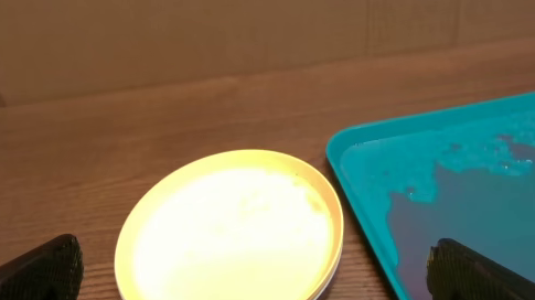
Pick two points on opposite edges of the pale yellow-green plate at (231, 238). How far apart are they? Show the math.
True size ≈ 18.1 cm
Opposite edges: (119, 237), (341, 237)
Size in the image = 341 - 119 = 222 px
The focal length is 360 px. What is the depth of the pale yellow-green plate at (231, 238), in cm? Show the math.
Distance from the camera = focal length × true size / size in the image = 360 × 18.1 / 222 = 29.4 cm
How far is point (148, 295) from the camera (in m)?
0.263
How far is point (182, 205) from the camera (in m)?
0.338
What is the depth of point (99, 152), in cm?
47.0
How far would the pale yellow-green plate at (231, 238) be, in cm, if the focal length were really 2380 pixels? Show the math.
Distance from the camera = focal length × true size / size in the image = 2380 × 18.1 / 222 = 194.0 cm
